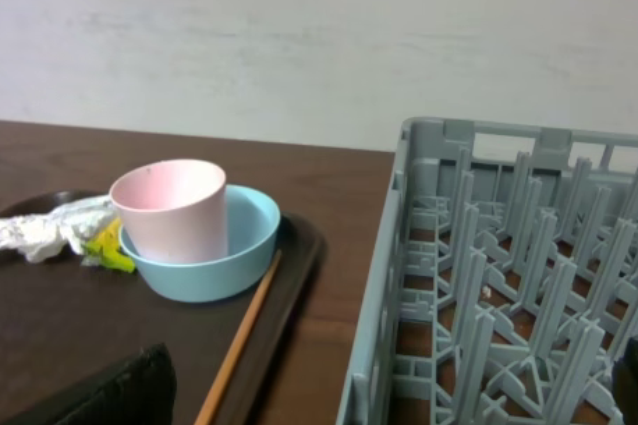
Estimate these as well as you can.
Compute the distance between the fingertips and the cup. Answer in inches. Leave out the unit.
12.1
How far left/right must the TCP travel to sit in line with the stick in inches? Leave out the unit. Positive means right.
-4.1
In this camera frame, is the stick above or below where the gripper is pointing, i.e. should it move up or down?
down
